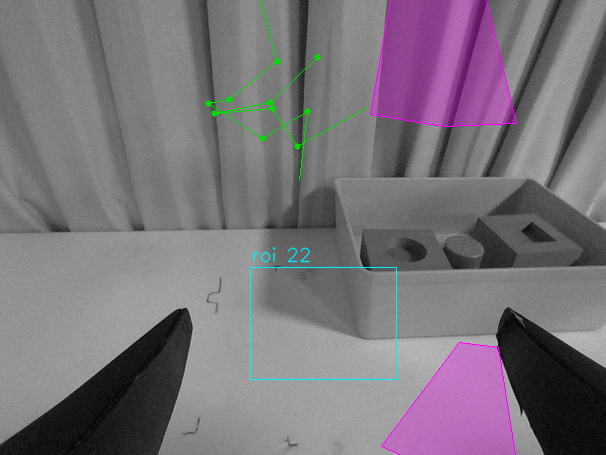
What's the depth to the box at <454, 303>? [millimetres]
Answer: about 401 millimetres
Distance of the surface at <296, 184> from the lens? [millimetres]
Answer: about 597 millimetres
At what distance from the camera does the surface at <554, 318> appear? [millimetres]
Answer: about 431 millimetres
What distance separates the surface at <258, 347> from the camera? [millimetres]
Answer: about 425 millimetres
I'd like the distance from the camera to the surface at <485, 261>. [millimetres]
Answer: about 507 millimetres
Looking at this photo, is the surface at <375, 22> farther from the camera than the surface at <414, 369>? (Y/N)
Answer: Y
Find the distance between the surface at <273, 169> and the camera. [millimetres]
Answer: about 578 millimetres
